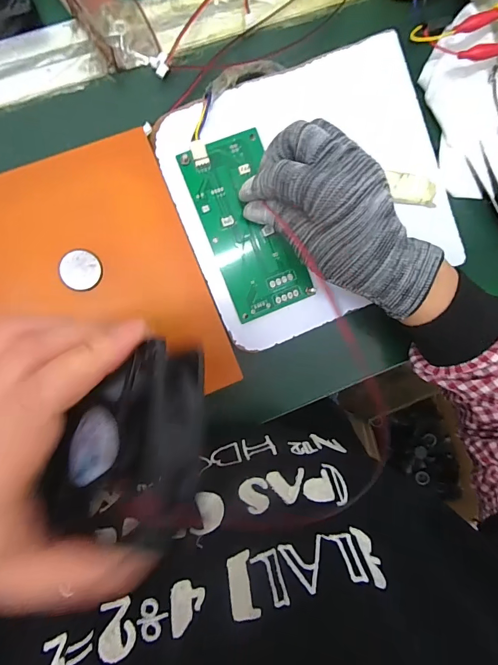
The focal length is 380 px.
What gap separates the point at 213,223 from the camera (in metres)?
0.29

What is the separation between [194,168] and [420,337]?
23.9 cm

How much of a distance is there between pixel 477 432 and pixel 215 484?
0.23 metres

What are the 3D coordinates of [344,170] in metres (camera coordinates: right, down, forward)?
(0.057, -0.095, 0.223)

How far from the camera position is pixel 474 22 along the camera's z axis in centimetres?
27.8

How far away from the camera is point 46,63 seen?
281 millimetres

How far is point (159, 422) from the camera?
141mm

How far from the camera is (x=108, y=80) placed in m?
0.29

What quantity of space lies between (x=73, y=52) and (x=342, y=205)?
23.8 centimetres

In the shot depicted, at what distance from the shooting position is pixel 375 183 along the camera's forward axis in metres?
0.23

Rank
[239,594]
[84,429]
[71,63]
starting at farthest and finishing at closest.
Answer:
[71,63] > [239,594] > [84,429]

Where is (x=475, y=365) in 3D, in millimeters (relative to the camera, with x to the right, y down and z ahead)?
(163, 24, 273)

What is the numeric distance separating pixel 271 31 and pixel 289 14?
0.066 ft

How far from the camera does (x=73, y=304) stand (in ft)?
0.91

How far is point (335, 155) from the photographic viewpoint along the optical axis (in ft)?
0.76

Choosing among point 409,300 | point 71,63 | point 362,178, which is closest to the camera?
point 362,178

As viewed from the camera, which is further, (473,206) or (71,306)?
(473,206)

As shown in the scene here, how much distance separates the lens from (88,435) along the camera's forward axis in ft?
0.52

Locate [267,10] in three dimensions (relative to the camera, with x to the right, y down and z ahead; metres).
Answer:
(0.014, -0.254, 0.299)

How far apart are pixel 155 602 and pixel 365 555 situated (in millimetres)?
115

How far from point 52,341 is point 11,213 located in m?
0.18

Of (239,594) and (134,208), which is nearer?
(239,594)

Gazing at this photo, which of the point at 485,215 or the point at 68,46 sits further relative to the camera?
the point at 485,215
